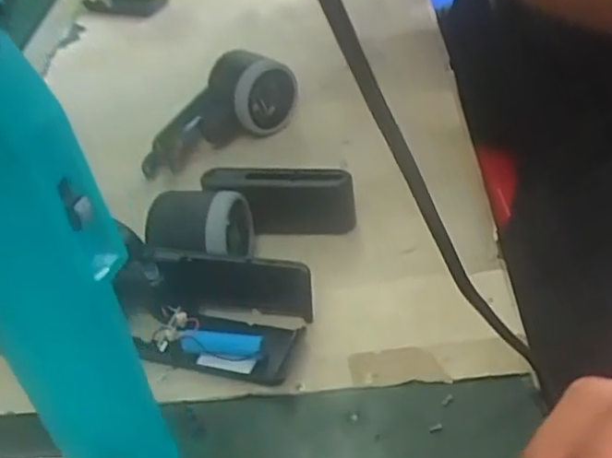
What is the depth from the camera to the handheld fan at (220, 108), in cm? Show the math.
Edge pixels: (254, 52), (151, 179)
Physical span across the line of sight ≈ 13.4 cm
Apparent span = √((254 - 151)² + (179 - 52)²) = 164 px
Focal length ≈ 650 px
Distance from the camera = focal length · physical span / apparent span = 650 · 13.4 / 164 = 53.1 cm
